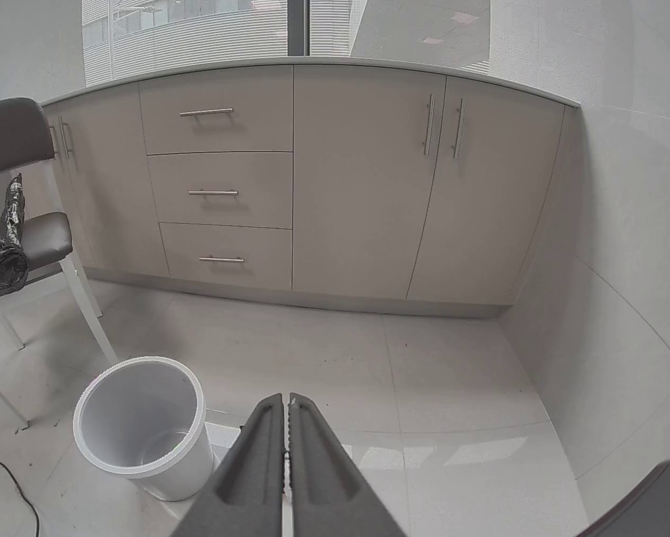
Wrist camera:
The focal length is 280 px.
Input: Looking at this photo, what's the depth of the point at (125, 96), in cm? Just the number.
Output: 55.3
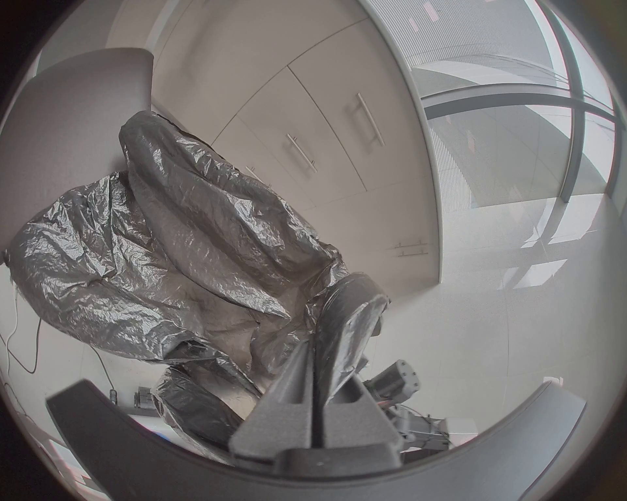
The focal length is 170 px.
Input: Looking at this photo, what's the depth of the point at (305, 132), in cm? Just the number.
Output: 42.4
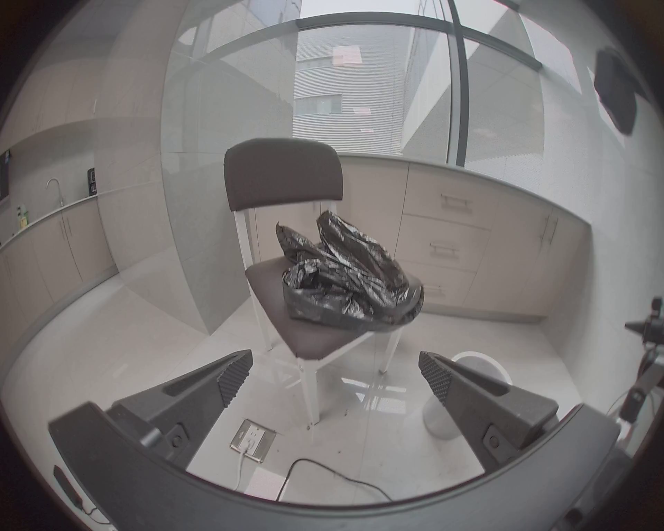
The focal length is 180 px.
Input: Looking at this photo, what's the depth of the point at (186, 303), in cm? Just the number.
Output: 66.3
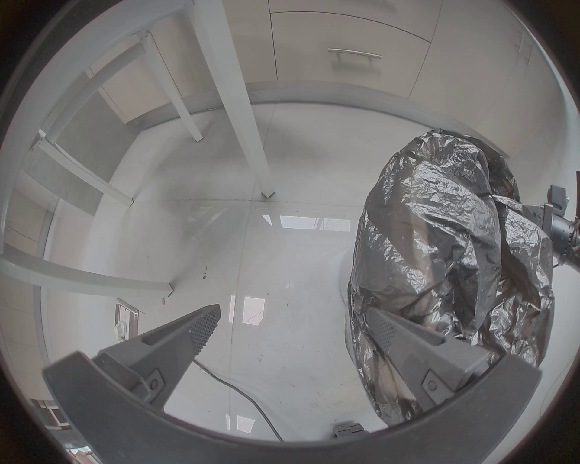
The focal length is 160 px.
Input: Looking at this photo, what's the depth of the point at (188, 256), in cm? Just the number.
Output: 32.3
